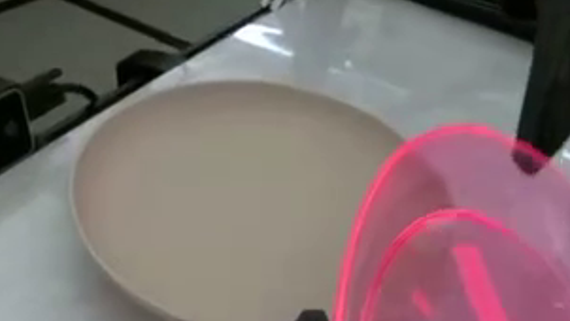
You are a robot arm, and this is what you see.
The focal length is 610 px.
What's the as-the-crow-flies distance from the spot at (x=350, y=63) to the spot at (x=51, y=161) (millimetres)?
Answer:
about 249 millimetres
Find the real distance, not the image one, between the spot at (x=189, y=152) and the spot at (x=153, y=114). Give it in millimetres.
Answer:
about 30 millimetres
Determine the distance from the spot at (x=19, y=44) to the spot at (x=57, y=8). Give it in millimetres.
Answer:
about 289 millimetres
